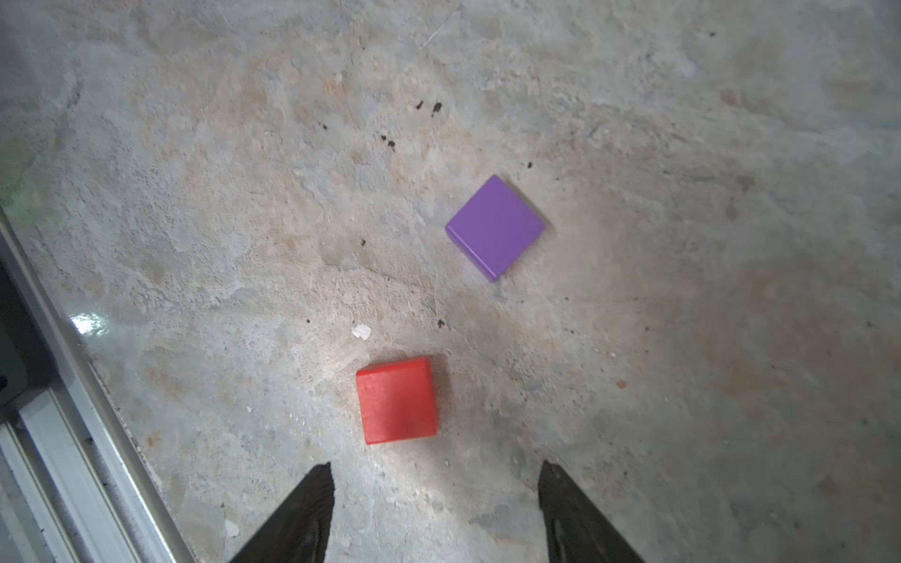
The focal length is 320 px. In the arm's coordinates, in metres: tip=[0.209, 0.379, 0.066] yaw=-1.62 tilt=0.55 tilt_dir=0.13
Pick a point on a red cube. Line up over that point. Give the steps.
Red cube: pixel (397, 400)
Spot straight below the gripper: (443, 428)
Gap right in the image ≈ -0.018 m
Gap up in the image ≈ 0.015 m
Image right, in the arm's axes = (cos(yaw), sin(yaw)) = (cos(-1.62), sin(-1.62)) = (-0.049, -0.999)
Image up, in the arm's axes = (-sin(yaw), cos(yaw)) = (0.999, -0.049)
Move = gap right × image right + gap up × image up = -0.018 × (-0.049, -0.999) + 0.015 × (0.999, -0.049) = (0.016, 0.017) m
New position = tip + move = (0.209, 0.379) + (0.016, 0.017) = (0.225, 0.396) m
Length of the move = √(0.016² + 0.017²) = 0.023 m
Lined up before the move (within 0.02 m)? 0.023 ≥ 0.02, so no
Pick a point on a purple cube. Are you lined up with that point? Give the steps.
Purple cube: pixel (495, 227)
Spot straight below the gripper: (443, 428)
Gap right in the image ≈ 0.024 m
Gap up in the image ≈ 0.082 m
Image right, in the arm's axes = (cos(yaw), sin(yaw)) = (cos(-1.62), sin(-1.62)) = (-0.049, -0.999)
Image up, in the arm's axes = (-sin(yaw), cos(yaw)) = (0.999, -0.049)
Move = gap right × image right + gap up × image up = 0.024 × (-0.049, -0.999) + 0.082 × (0.999, -0.049) = (0.081, -0.028) m
New position = tip + move = (0.209, 0.379) + (0.081, -0.028) = (0.290, 0.351) m
Length of the move = √(0.081² + (-0.028)²) = 0.086 m
Lined up (within 0.02 m)? 0.086 ≥ 0.02, so no
